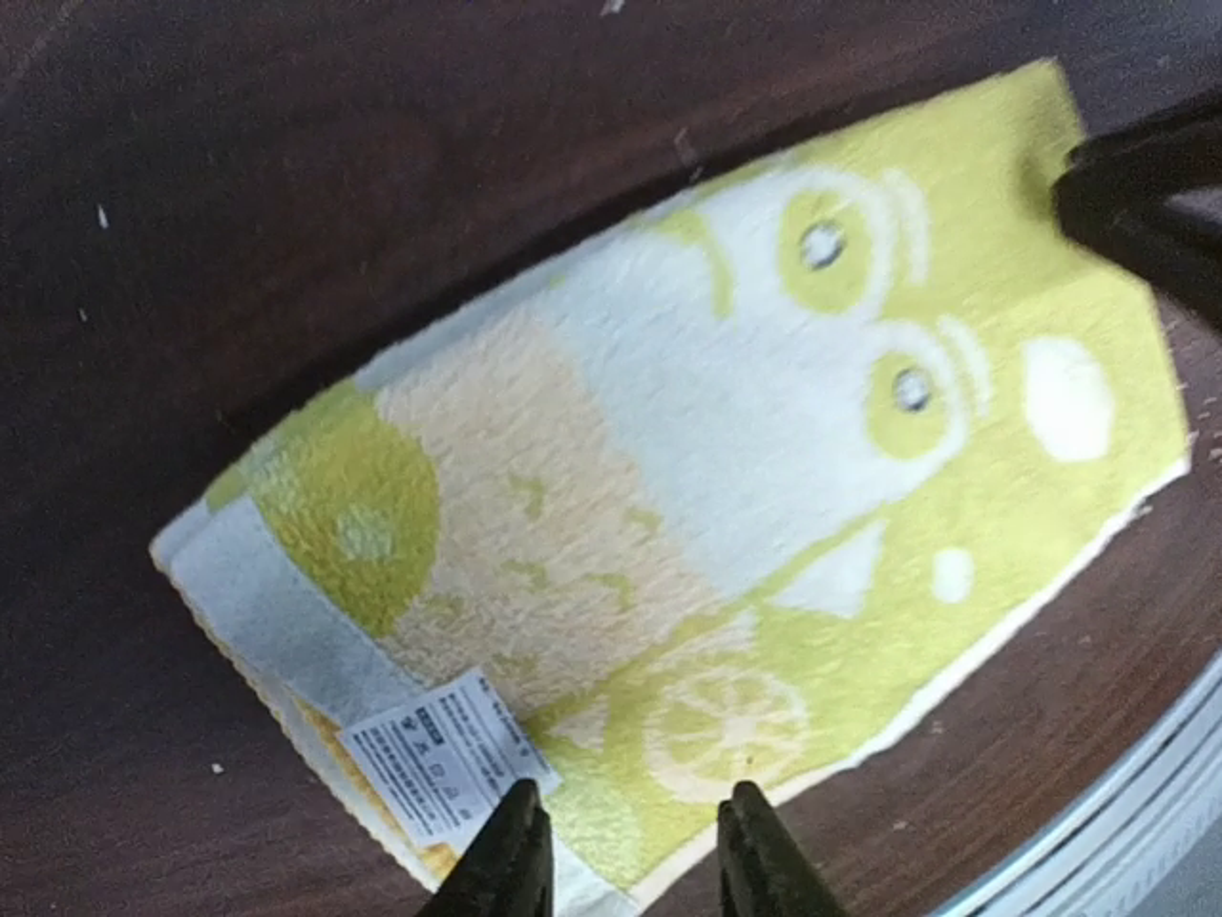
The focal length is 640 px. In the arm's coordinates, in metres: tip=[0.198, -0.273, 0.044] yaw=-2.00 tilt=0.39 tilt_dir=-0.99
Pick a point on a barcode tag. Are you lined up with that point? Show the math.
Barcode tag: pixel (440, 755)
Spot straight below the gripper: (605, 735)
Error right in the image ≈ -0.032 m
Error up in the image ≈ -0.002 m
Image right, in the arm's axes = (cos(yaw), sin(yaw)) = (cos(-2.00), sin(-2.00)) = (-0.416, -0.909)
Image up, in the arm's axes = (-sin(yaw), cos(yaw)) = (0.909, -0.416)
Move = error right · image right + error up · image up = -0.032 · (-0.416, -0.909) + (-0.002) · (0.909, -0.416) = (0.011, 0.030) m
Target = tip + move = (0.198, -0.273) + (0.011, 0.030) = (0.209, -0.243) m
Distance to move = √(0.011² + 0.030²) = 0.032 m
Lined up (within 0.02 m)? 0.032 ≥ 0.02, so no
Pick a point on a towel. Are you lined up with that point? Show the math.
Towel: pixel (728, 482)
Spot straight below the gripper: (605, 735)
Error right in the image ≈ 0.023 m
Error up in the image ≈ 0.049 m
Image right, in the arm's axes = (cos(yaw), sin(yaw)) = (cos(-2.00), sin(-2.00)) = (-0.416, -0.909)
Image up, in the arm's axes = (-sin(yaw), cos(yaw)) = (0.909, -0.416)
Move = error right · image right + error up · image up = 0.023 · (-0.416, -0.909) + 0.049 · (0.909, -0.416) = (0.035, -0.041) m
Target = tip + move = (0.198, -0.273) + (0.035, -0.041) = (0.233, -0.314) m
Distance to move = √(0.035² + (-0.041)²) = 0.054 m
Lined up (within 0.02 m)? 0.054 ≥ 0.02, so no
